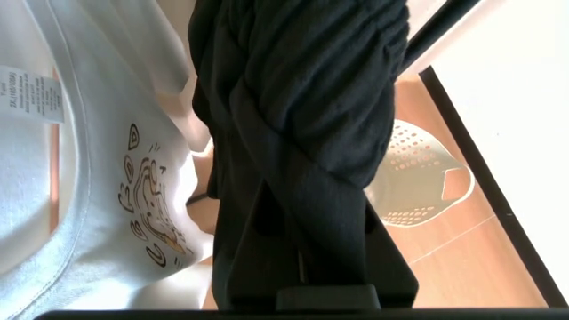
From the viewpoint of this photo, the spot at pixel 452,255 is 1298 millimetres away.
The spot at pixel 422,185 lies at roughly 1077 millimetres from the camera.
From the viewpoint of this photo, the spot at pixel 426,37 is 276 millimetres away.
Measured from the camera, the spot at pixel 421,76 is 1478 millimetres away.
